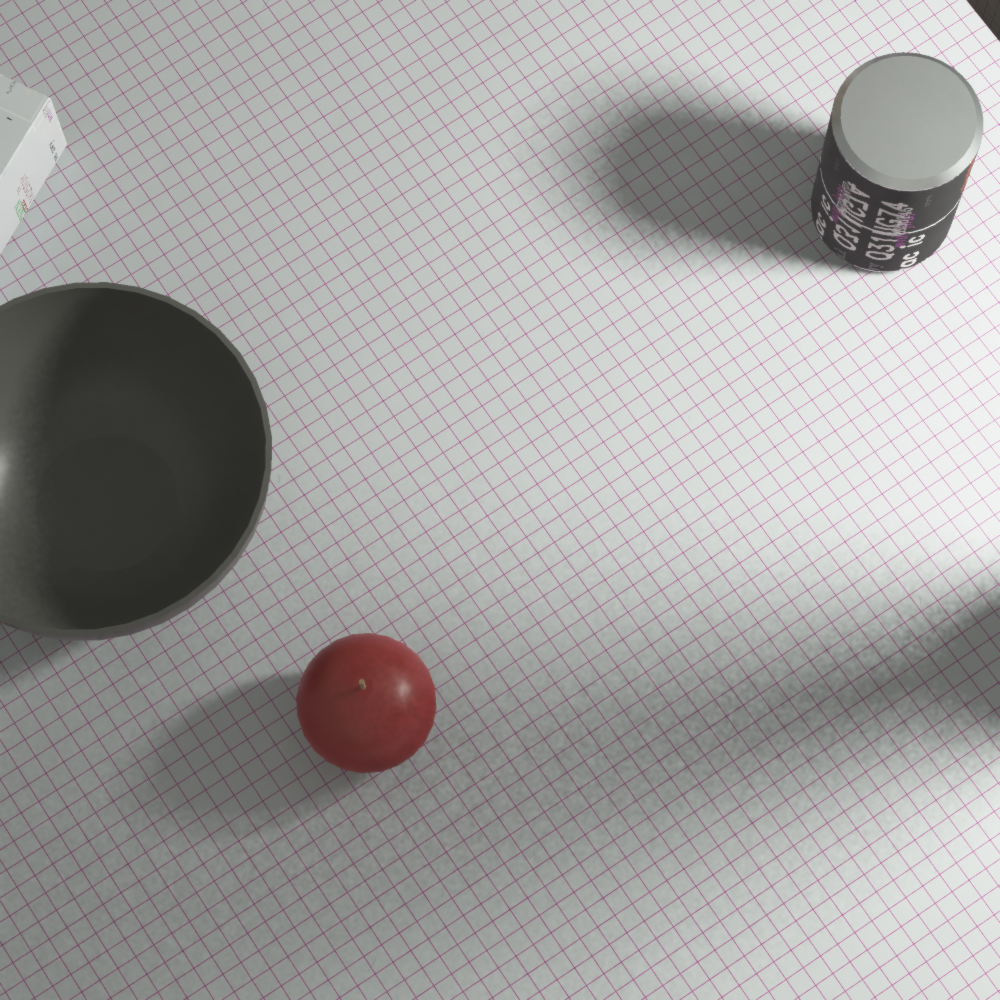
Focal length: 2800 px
Input: how far away is the can near (895,161) from the camera in this shot
A rough figure will do. Reply in plain English.
Output: The distance from the camera to the can near (895,161) is 1.3 m.
Input: The bowl near (121,460) is how far from the can near (895,161)? A rough figure will do. Reply in plain English.
Output: Measured point to point, the can near (895,161) and the bowl near (121,460) are 0.4 m apart.
Input: Say how far pixel (87,127) is from pixel (534,441). A rough figure will do. Reply in plain English.
Output: Pixel (87,127) and pixel (534,441) sit about 0.3 m from each other.
Input: What's the camera's distance to the bowl near (121,460)? A rough figure will do. Reply in plain English.
Output: The bowl near (121,460) appears at a camera distance of 1.4 m.
Input: how far apart pixel (182,834) and pixel (224,209)
A rough figure will do. Reply in plain English.
Output: Pixel (182,834) and pixel (224,209) sit about 0.3 m from each other.
Input: Say the depth of pixel (534,441). A rough figure will do. Reply in plain English.
Output: From where the picture was taken, pixel (534,441) is about 1.4 m away.
Input: What is the distance between the camera and pixel (217,475)? A rough figure will do. Reply in plain English.
Output: The estimated depth of pixel (217,475) from the camera is 1.4 m.
